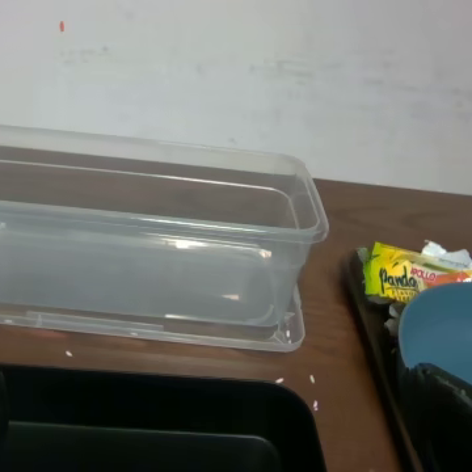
(1) Between the black tray @ column 93, row 420 and the image centre, which has the smaller pixel x-coordinate, the object or the centre?
Solution: the object
(2) To get the black tray @ column 93, row 420 centred in the shot as soon as possible, should the camera turn right or left?
Solution: left
(3) Does a rightward nudge carry the snack wrapper @ column 403, row 270 away from the centre or toward the centre of the image?
Solution: away from the centre
(4) If the right side of the image is trimmed away right up to the gripper, is the snack wrapper @ column 403, row 270 removed?
Solution: yes
